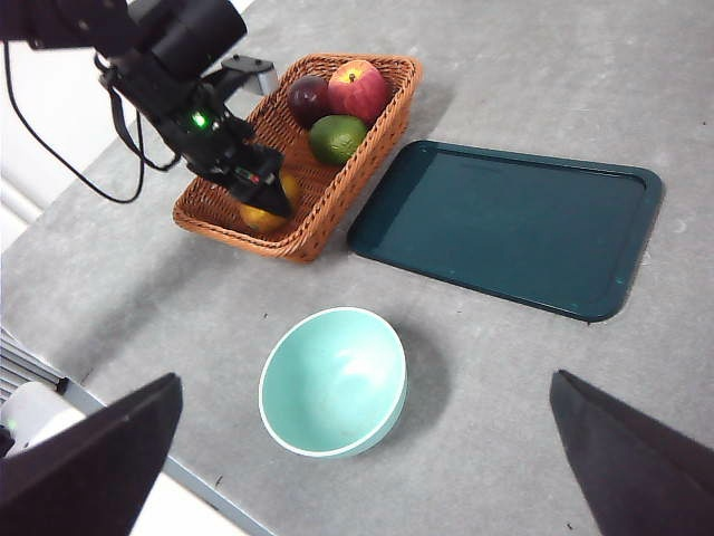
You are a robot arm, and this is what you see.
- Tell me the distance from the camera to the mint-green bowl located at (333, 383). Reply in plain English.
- Around 0.432 m.
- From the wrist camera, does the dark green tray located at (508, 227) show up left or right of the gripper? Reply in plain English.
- Right.
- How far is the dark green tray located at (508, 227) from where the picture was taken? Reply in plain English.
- Approximately 0.471 m.
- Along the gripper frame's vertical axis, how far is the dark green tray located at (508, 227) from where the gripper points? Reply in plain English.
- Shift 0.064 m down.
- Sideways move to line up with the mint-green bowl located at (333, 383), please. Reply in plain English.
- Best guess: 0.029 m left.
